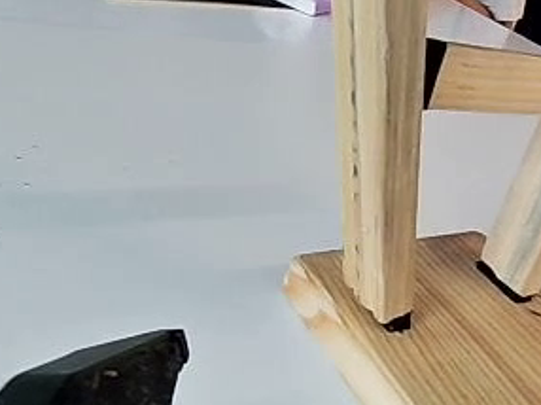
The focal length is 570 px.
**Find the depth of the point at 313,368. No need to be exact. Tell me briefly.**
I'd estimate 10 inches.

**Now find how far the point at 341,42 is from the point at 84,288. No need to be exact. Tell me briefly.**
Straight line: 6 inches.

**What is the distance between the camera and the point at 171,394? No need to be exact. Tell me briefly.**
The depth is 4 inches.

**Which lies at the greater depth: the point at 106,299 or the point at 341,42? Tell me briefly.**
It's the point at 106,299.

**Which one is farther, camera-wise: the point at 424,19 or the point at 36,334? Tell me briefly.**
My answer is the point at 36,334.

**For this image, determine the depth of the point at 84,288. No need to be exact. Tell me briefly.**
It's about 11 inches away.

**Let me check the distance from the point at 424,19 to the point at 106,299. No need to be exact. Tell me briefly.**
My estimate is 7 inches.

